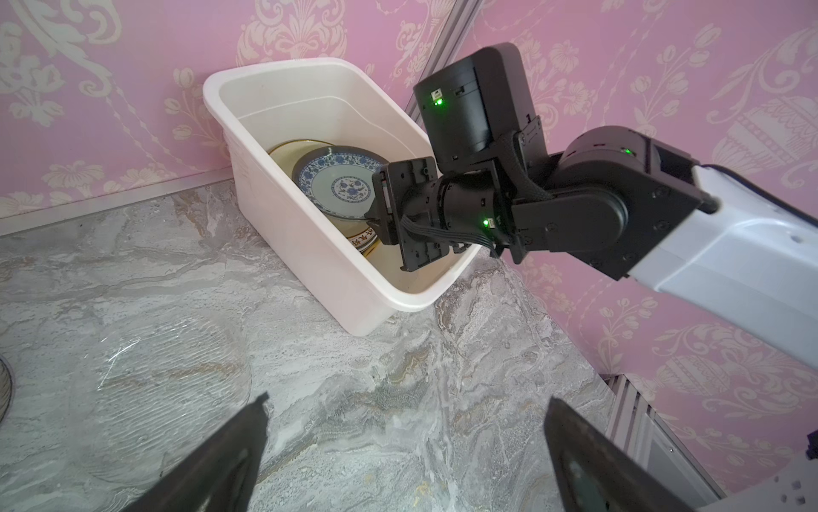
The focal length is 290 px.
How far apart are the fingertips and the plate near <333, 171>? Report lengths in cm. Answer: 36.8 cm
how much do i slide the jaws over and up or down so they're lined up on the white plastic bin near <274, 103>
Report lengths in cm. Answer: 17.1 cm to the left / 8.0 cm up
